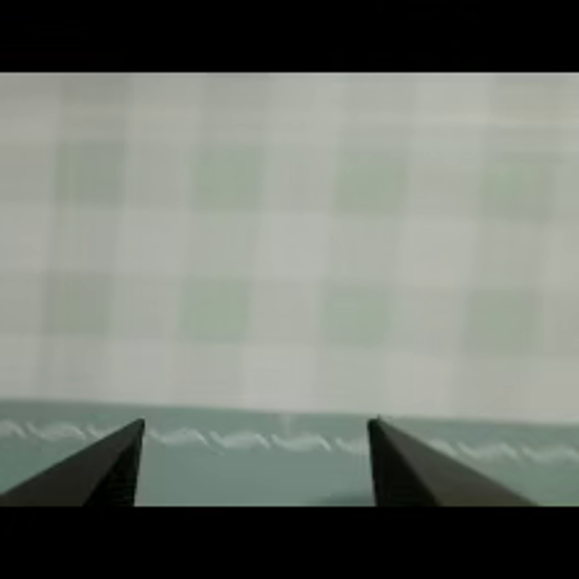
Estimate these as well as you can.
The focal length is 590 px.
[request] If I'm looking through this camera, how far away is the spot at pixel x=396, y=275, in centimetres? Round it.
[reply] 34 centimetres
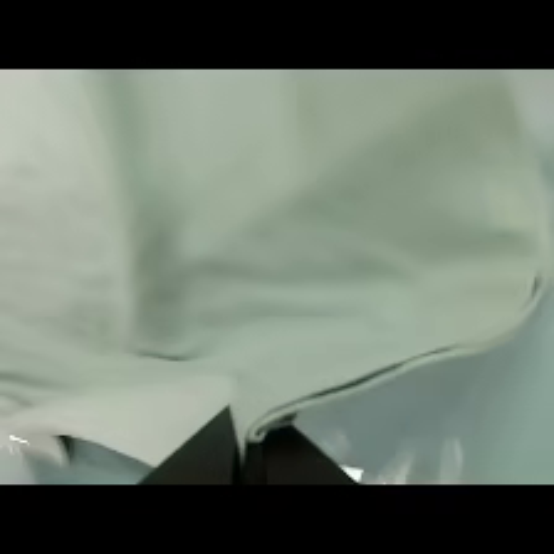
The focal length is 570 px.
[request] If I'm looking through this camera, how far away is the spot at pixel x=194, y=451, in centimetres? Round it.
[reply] 15 centimetres
